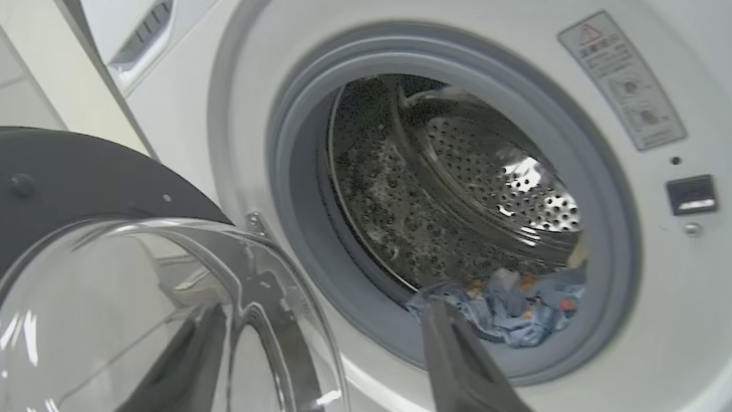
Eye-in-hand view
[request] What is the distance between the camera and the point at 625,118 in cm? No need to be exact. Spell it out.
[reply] Thirty centimetres
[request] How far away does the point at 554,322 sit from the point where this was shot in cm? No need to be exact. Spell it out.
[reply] Forty-seven centimetres
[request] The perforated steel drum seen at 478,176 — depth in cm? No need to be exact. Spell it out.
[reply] Seventy-four centimetres
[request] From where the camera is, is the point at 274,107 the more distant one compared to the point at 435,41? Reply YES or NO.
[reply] YES
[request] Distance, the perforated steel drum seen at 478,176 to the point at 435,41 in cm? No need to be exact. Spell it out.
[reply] Forty-two centimetres
